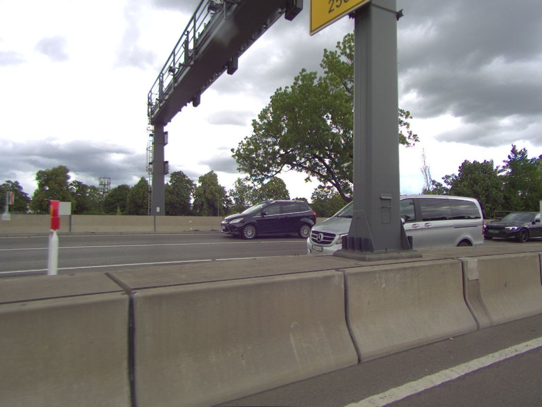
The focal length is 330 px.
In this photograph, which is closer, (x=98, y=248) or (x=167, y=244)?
(x=98, y=248)

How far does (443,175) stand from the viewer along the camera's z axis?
37966 mm

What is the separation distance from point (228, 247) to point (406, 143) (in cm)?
1901

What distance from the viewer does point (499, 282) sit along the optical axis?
4854mm

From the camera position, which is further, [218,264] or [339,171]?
[339,171]

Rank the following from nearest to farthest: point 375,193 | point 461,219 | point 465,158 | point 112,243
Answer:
point 375,193, point 461,219, point 112,243, point 465,158

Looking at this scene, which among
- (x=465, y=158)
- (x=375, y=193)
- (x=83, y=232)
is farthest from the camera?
(x=465, y=158)

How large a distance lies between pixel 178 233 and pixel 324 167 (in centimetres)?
1674

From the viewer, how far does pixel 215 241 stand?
12.3 metres

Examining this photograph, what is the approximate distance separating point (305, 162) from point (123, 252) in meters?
22.3

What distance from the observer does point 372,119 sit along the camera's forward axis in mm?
4433

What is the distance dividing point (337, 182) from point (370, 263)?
25264 mm

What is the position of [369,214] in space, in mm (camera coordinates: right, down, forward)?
(1252, 133, 4305)

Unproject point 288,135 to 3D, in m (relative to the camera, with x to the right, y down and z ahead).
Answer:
(1.35, -5.10, 26.01)

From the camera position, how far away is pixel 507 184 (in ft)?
108

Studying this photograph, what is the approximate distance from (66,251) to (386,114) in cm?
867

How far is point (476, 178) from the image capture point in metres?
32.5

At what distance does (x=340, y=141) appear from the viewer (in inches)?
1043

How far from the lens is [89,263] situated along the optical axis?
24.3ft

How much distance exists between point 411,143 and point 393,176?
22.7 meters

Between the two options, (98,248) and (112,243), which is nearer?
(98,248)

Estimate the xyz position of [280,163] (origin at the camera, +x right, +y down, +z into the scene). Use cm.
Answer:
(77, -337, 2915)

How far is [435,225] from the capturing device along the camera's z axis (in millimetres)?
8707
